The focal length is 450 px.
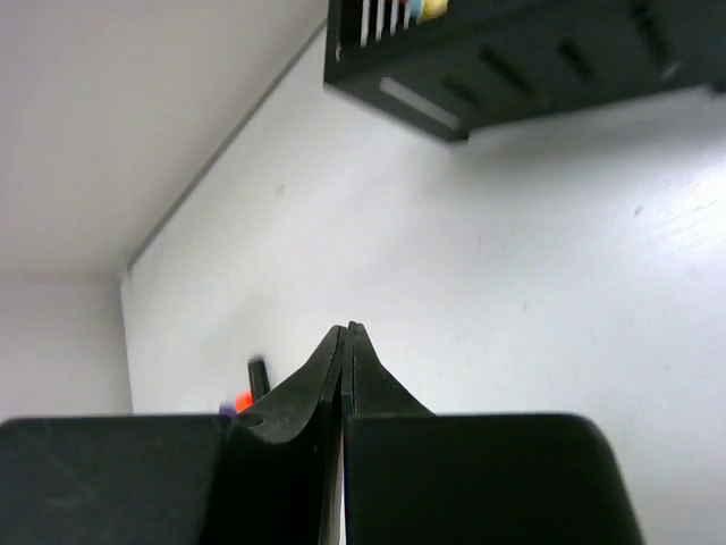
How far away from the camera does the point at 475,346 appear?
32.3 cm

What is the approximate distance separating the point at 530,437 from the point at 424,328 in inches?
12.82

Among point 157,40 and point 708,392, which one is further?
point 157,40

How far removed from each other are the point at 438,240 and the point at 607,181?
12.5 centimetres

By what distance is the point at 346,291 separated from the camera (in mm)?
419

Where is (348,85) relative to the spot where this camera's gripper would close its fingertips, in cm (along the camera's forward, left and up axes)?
(10.2, 0.4, 12.6)

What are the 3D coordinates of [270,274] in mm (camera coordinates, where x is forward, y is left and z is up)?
(506, 107, 2)

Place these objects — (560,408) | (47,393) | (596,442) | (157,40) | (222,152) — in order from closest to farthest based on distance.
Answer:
(596,442), (560,408), (157,40), (222,152), (47,393)

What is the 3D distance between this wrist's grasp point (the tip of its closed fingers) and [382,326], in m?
0.238

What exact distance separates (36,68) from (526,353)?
536mm

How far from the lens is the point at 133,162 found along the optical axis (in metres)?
0.614

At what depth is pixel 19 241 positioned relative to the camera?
0.703 m

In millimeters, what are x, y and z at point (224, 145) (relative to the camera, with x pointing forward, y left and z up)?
(607, 192, 176)

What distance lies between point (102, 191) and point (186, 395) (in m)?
0.322

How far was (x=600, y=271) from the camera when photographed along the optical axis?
0.268 metres

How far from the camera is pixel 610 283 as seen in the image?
263 mm

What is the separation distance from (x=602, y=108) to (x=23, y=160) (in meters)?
0.642

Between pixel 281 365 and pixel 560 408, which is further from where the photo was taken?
pixel 281 365

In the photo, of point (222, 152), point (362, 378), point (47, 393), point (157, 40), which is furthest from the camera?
point (47, 393)

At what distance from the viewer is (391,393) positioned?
0.087m

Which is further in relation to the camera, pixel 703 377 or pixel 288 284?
pixel 288 284

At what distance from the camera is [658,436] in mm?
242

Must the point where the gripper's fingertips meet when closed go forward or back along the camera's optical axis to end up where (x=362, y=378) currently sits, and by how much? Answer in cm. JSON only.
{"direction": "back", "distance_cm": 5.3}

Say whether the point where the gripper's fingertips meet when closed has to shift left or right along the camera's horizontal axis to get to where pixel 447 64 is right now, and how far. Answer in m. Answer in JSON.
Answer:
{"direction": "right", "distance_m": 0.046}

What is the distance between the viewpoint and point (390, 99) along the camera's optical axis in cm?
26.4

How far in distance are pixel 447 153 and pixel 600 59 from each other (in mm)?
151

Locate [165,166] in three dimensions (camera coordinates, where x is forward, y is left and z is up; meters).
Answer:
(0.639, 0.287, 0.157)
